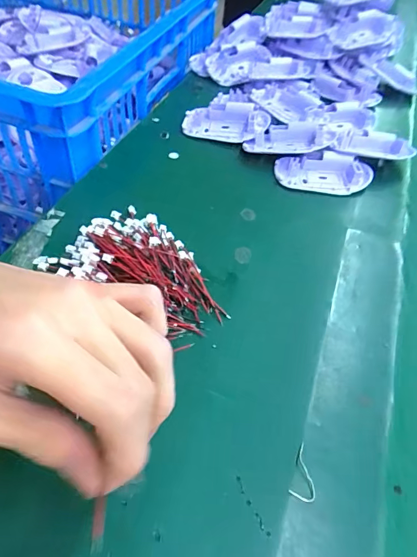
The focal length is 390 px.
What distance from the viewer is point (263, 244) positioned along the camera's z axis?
0.335m

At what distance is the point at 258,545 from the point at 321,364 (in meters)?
0.115

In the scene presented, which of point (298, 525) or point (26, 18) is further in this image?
point (26, 18)

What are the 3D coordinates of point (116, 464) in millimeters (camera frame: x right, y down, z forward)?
(-33, 67, 142)

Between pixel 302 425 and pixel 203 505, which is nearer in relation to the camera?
pixel 203 505

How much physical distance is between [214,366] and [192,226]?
0.146 m

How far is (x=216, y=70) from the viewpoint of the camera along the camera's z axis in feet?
1.714

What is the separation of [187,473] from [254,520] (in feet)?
0.137

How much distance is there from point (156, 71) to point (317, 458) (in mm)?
527

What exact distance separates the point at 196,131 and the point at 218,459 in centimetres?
33.9

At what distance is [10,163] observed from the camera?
40.0 cm

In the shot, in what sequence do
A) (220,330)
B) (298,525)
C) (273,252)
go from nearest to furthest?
(298,525)
(220,330)
(273,252)

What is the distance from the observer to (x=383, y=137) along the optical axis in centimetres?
41.9

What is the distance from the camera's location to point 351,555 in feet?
0.648

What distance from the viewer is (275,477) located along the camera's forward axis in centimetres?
21.8

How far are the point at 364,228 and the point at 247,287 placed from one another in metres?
0.130

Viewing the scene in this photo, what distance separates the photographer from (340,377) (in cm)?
26.1

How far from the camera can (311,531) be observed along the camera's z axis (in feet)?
0.664

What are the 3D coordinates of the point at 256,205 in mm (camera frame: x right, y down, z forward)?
(45, -68, 366)

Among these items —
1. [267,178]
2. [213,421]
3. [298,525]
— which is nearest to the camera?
[298,525]

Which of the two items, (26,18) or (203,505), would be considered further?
(26,18)

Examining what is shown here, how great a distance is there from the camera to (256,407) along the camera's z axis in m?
0.244

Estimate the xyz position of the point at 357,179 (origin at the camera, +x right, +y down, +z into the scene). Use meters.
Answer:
(0.148, -0.097, 0.388)
